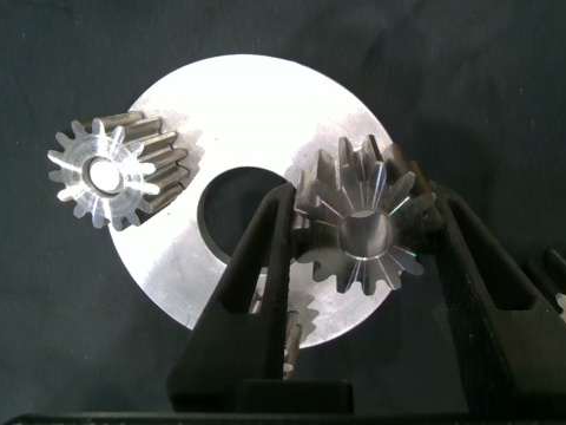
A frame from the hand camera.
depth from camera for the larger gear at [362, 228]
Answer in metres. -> Estimated at 0.100 metres.
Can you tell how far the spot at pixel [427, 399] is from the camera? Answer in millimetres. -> Around 194 millimetres.
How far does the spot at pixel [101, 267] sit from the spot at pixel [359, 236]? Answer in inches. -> It comes to 6.0 inches.
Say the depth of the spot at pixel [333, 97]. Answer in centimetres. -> 14.5 centimetres.
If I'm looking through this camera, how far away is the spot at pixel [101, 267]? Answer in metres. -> It's about 0.203 metres away.
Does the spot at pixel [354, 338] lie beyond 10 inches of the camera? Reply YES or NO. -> NO.
